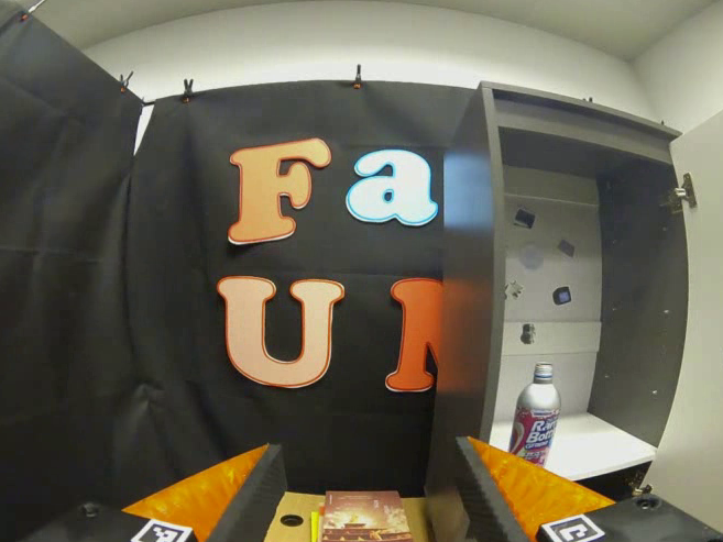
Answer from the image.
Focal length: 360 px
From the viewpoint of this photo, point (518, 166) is 27.2 inches away.
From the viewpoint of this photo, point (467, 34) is 44.6 inches away.
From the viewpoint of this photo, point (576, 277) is 26.7 inches away.
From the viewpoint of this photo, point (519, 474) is 3.9 inches away.
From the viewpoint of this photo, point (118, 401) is 27.3 inches away.
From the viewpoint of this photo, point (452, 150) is 24.0 inches away.
